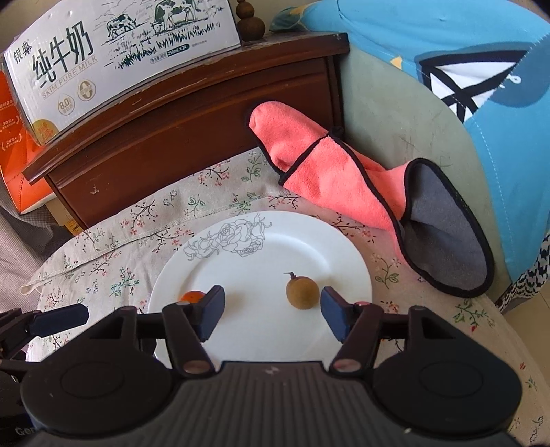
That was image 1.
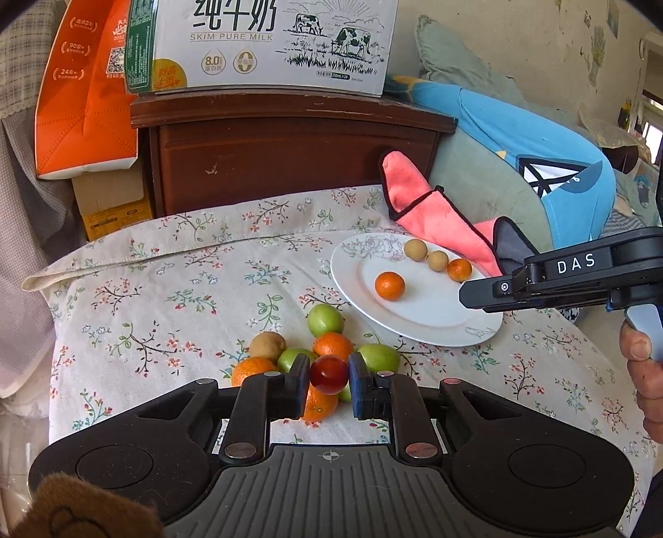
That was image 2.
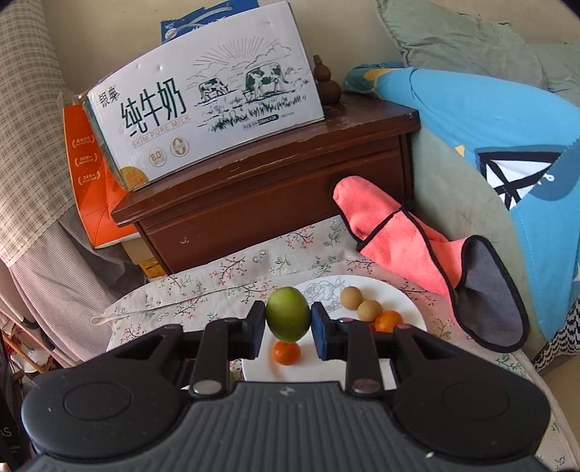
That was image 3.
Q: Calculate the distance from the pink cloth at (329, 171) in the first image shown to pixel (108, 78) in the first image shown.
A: Straight line: 32.6 cm.
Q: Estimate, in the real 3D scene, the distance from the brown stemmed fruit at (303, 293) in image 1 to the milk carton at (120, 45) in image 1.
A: About 37.3 cm, straight-line.
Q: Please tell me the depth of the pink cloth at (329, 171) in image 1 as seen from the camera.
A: 29.3 cm or so.
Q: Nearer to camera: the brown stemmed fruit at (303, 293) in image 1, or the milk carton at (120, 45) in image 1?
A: The brown stemmed fruit, by the look of it.
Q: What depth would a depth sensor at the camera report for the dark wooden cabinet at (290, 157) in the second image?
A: 37.8 cm.
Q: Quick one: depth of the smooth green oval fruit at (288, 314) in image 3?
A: 13.0 cm or so.
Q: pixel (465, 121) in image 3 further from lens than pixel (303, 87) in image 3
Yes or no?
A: No
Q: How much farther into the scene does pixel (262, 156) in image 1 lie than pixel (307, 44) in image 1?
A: About 8.5 cm further away.
